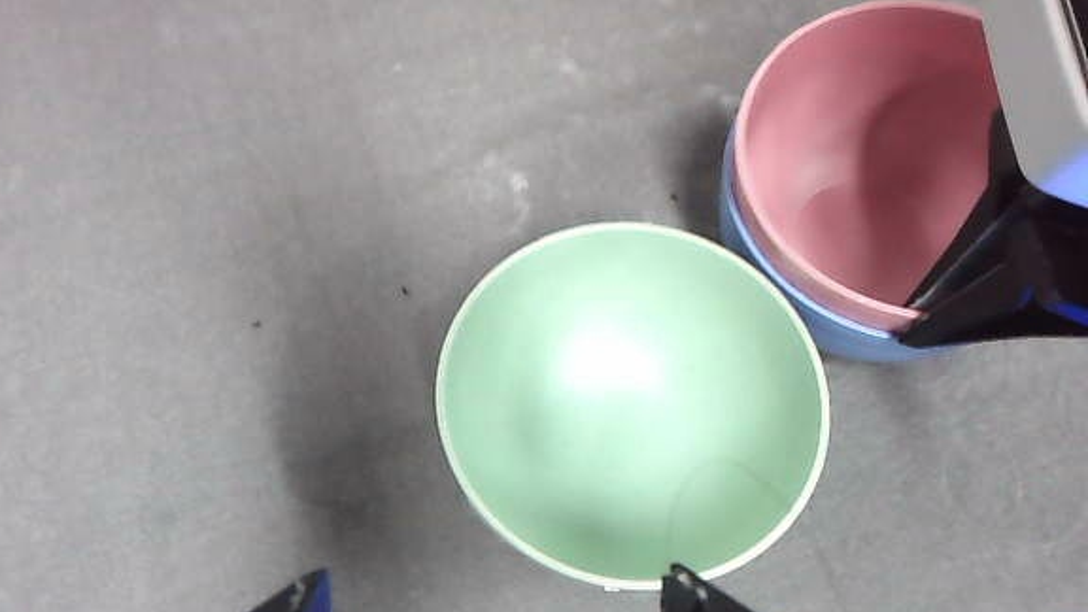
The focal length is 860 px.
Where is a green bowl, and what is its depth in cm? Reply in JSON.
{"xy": [631, 391], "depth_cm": 39.5}
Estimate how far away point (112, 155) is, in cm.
45.0
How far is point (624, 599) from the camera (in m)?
0.378
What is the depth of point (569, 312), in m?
0.381
